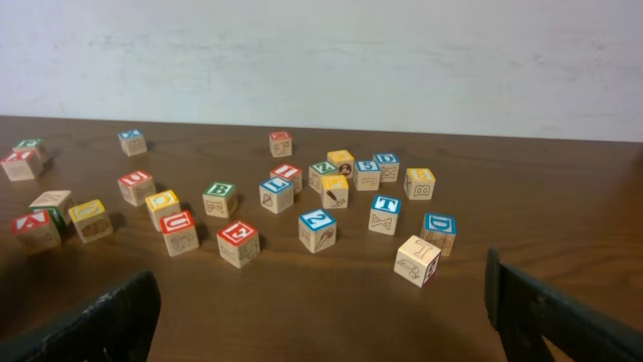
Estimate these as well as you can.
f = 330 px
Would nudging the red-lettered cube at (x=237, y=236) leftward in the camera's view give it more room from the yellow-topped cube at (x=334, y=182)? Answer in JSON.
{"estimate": "yes"}
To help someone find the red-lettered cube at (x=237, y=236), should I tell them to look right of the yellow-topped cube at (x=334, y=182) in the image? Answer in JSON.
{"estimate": "no"}
